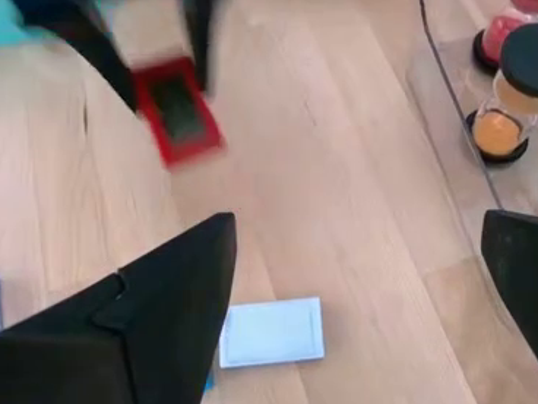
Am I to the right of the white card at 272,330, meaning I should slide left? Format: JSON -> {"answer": true}
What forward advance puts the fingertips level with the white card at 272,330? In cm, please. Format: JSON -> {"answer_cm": 13.2}
